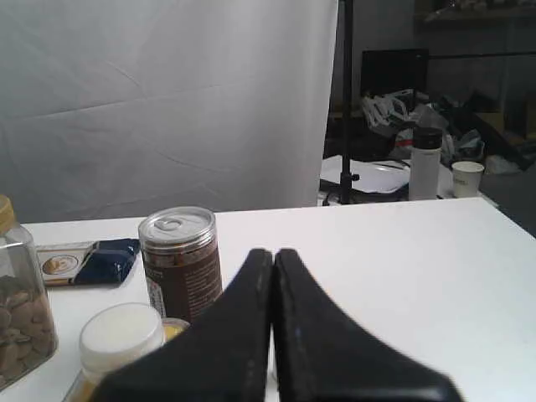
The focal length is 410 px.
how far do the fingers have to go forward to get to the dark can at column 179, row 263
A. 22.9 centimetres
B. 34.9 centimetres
A
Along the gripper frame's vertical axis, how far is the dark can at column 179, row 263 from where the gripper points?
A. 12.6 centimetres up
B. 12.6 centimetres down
B
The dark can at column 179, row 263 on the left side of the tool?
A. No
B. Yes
B
